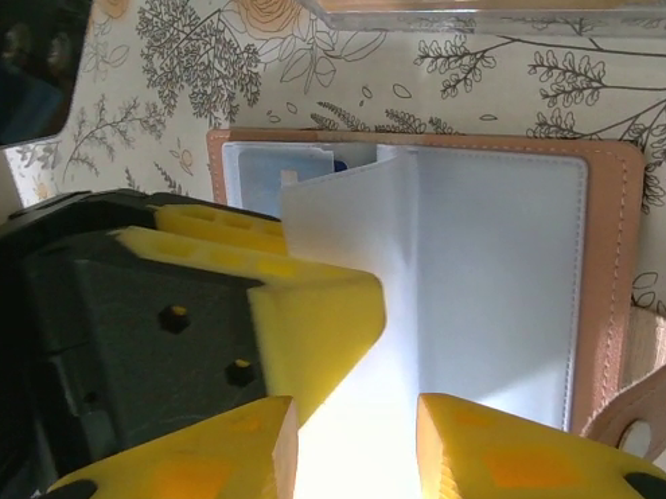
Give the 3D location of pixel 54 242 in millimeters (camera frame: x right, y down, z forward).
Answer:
(-63, -2, 120)

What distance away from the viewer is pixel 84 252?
0.362ft

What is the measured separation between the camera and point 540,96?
131 millimetres

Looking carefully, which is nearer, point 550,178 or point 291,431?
point 291,431

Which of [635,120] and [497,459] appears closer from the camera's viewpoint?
[497,459]

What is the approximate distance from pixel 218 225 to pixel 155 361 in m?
0.045

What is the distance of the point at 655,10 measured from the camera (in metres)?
0.106

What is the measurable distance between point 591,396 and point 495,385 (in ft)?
0.100

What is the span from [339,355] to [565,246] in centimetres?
6.6

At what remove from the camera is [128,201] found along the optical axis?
149 mm

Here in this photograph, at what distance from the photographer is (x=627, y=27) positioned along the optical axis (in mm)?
114

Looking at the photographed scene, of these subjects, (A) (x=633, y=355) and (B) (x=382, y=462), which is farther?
(B) (x=382, y=462)

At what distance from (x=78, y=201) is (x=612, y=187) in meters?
0.136

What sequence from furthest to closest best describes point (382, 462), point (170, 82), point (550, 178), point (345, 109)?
point (170, 82) → point (382, 462) → point (345, 109) → point (550, 178)

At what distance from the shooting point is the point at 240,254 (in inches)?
4.85

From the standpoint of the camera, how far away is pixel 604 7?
0.112 m

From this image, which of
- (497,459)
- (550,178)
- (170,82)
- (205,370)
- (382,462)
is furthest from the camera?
(170,82)

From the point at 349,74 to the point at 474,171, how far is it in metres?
0.055

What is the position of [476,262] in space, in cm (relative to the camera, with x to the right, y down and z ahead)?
(4.2, 0.4, 15.4)

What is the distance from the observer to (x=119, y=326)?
10.9 cm

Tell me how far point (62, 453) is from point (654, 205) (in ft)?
0.483

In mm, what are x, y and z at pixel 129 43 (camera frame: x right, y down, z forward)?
(-96, -97, 246)

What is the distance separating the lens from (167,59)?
0.230 meters
